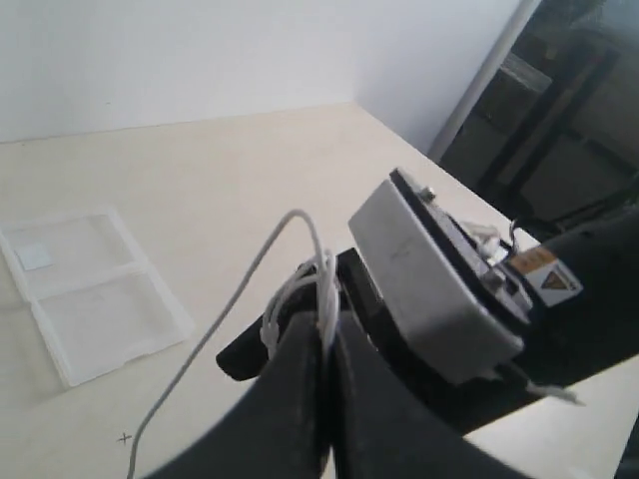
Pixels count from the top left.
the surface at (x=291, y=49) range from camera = 81.6cm
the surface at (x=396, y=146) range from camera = 97.0cm
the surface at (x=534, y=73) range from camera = 324.8cm
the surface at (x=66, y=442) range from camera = 37.0cm
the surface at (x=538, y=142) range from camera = 261.0cm
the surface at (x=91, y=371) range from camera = 41.7cm
